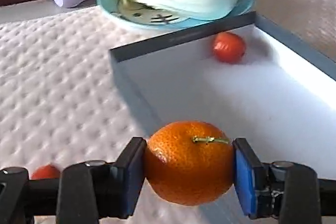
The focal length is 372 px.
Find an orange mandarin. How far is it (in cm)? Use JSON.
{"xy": [189, 163], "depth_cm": 13.4}
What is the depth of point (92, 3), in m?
1.66
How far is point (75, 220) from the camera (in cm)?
7.4
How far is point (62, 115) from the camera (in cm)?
32.9
